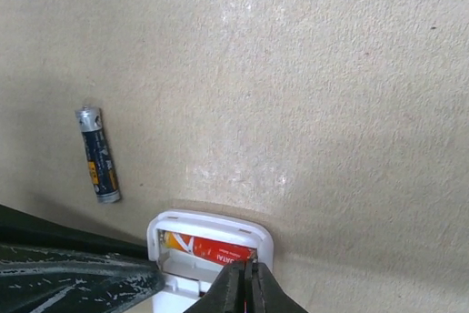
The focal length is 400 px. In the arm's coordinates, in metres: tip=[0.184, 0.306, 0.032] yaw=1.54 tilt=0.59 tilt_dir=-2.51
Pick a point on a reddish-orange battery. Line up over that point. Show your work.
Reddish-orange battery: pixel (208, 249)
Going straight down, the gripper lands at: (257, 253)
Error right in the image: about -0.020 m
Error up in the image: about -0.001 m
Image right, in the arm's axes = (cos(yaw), sin(yaw)) = (cos(1.54), sin(1.54)) = (0.031, 1.000)
Image up, in the arm's axes = (-sin(yaw), cos(yaw)) = (-1.000, 0.031)
Move = error right * image right + error up * image up = -0.020 * (0.031, 1.000) + (-0.001) * (-1.000, 0.031) = (0.000, -0.020) m
Target = tip + move = (0.184, 0.306) + (0.000, -0.020) = (0.184, 0.286) m
Distance to move = sqrt(0.000^2 + (-0.020)^2) = 0.02000 m
Lined up already (within 0.02 m)? 0.02000 >= 0.02, so no
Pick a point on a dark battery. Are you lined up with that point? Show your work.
Dark battery: pixel (99, 154)
Going straight down, the gripper lands at: (257, 253)
Error right in the image: about -0.071 m
Error up in the image: about 0.035 m
Image right, in the arm's axes = (cos(yaw), sin(yaw)) = (cos(1.54), sin(1.54)) = (0.031, 1.000)
Image up, in the arm's axes = (-sin(yaw), cos(yaw)) = (-1.000, 0.031)
Move = error right * image right + error up * image up = -0.071 * (0.031, 1.000) + 0.035 * (-1.000, 0.031) = (-0.037, -0.070) m
Target = tip + move = (0.184, 0.306) + (-0.037, -0.070) = (0.147, 0.236) m
Distance to move = sqrt((-0.037)^2 + (-0.070)^2) = 0.079 m
Lined up (within 0.02 m)? 0.079 >= 0.02, so no
